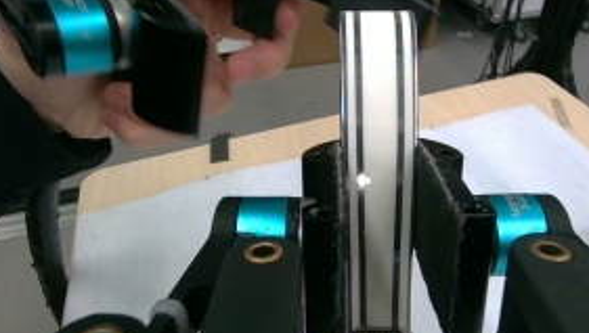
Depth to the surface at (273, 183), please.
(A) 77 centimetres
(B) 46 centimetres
B
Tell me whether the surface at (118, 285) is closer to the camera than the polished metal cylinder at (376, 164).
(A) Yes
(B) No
B
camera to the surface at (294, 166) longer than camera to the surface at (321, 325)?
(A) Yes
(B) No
A
